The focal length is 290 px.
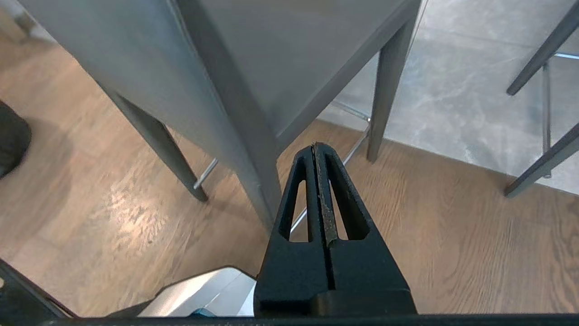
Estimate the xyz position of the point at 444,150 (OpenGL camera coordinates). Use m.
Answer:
(0.503, 0.043, -0.952)

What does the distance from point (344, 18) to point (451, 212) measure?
67.8 cm

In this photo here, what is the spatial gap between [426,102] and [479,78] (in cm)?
23.7

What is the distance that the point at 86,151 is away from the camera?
110.2 centimetres

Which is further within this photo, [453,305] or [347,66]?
[453,305]

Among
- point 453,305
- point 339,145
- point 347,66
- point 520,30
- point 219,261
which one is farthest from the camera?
point 520,30

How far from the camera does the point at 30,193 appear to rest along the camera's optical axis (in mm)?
1045

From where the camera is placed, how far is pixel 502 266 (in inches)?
30.22

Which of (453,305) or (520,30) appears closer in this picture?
(453,305)

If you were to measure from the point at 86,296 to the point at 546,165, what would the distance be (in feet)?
4.214

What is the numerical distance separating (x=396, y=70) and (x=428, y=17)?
0.904 m

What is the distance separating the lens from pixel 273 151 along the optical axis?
0.363 meters

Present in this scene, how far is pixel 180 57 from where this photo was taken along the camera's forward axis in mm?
203

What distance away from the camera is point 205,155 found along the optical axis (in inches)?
40.82

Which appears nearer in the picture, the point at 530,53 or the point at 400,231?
the point at 400,231

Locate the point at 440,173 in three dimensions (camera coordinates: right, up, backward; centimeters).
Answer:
(46.9, -3.1, -91.5)

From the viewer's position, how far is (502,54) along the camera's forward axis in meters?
1.133

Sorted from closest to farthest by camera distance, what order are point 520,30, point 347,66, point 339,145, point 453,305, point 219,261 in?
point 347,66 → point 453,305 → point 219,261 → point 339,145 → point 520,30

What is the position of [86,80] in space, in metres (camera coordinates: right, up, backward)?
(-0.915, 0.369, -1.298)

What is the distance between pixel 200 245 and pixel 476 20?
141.8cm

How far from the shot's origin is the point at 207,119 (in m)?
0.273

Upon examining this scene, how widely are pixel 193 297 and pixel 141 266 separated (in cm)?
41.3

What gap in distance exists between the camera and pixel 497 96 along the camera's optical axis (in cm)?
103.6
